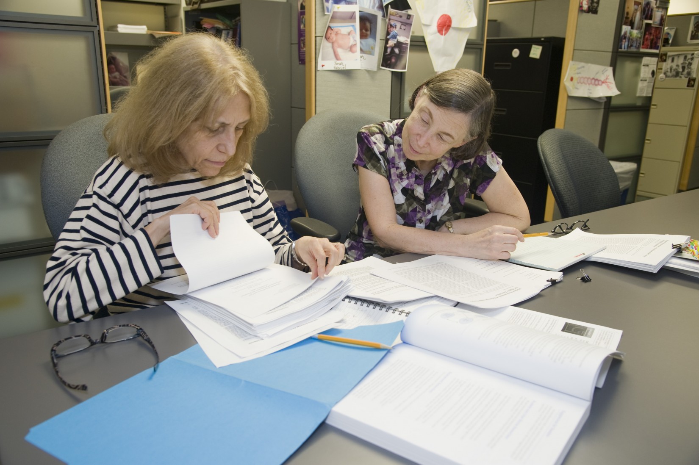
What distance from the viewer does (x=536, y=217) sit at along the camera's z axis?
347cm

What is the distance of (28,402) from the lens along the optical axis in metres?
0.65

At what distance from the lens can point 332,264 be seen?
3.37ft

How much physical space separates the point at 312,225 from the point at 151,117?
51 cm

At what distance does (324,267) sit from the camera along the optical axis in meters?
1.01

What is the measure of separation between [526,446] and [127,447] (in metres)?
0.43

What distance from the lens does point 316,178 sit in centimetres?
153

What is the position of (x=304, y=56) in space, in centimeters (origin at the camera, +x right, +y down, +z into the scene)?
(-23, -89, 263)

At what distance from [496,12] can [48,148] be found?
3395mm

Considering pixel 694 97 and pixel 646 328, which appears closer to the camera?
pixel 646 328

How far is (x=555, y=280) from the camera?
1074 millimetres

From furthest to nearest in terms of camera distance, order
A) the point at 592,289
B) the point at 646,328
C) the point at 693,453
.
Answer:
the point at 592,289 > the point at 646,328 > the point at 693,453

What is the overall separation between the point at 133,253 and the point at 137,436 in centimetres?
42

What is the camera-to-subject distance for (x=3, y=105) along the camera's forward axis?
1758 millimetres

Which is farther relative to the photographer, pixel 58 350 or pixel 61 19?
pixel 61 19

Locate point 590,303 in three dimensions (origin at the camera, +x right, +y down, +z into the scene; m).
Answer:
(0.46, 0.13, 0.99)

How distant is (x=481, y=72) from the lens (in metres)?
2.86

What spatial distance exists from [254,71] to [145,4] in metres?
3.14

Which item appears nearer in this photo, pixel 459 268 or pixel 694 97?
pixel 459 268

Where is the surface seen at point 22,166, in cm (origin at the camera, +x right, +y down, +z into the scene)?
(-119, -24, 188)

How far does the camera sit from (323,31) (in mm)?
2207

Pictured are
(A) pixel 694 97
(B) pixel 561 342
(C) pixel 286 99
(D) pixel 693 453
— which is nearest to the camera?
(D) pixel 693 453

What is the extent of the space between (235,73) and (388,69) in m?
1.54
